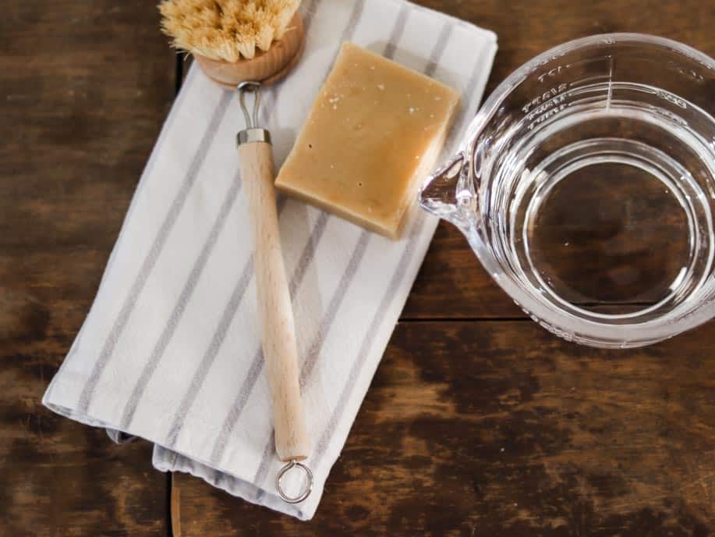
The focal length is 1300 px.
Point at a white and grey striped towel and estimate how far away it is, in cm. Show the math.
Position in the image: (204, 269)
Endpoints: (155, 464), (398, 0)
Apparent span = √((398 - 155)² + (464 - 0)²) = 524 px
True span ≈ 22.3 cm
Depth = focal length · true span / apparent span = 1300 · 22.3 / 524 = 55.3 cm
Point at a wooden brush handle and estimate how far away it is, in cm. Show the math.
Position in the image: (274, 301)
Endpoints: (252, 129), (294, 458)
Apparent span = √((294 - 252)² + (458 - 129)²) = 332 px
True span ≈ 13.7 cm
Depth = focal length · true span / apparent span = 1300 · 13.7 / 332 = 53.6 cm
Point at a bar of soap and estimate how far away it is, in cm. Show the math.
Position in the image: (369, 140)
Endpoints: (328, 211), (408, 69)
Apparent span = √((408 - 328)² + (211 - 69)²) = 163 px
True span ≈ 6.9 cm
Depth = focal length · true span / apparent span = 1300 · 6.9 / 163 = 55.0 cm
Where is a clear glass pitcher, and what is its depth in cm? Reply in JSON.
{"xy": [625, 190], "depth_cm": 56.8}
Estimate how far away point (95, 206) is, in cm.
57.4
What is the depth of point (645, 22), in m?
0.58
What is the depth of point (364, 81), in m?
0.55
